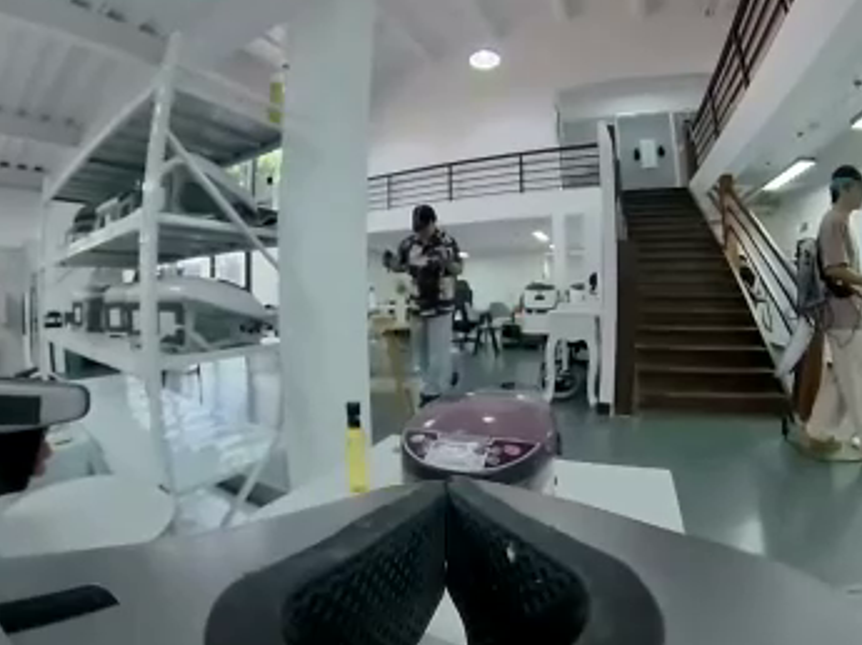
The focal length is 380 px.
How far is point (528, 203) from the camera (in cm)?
698.0
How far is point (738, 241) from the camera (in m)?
3.600
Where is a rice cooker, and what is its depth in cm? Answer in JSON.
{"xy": [475, 436], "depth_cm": 55.7}
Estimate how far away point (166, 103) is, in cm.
87.4
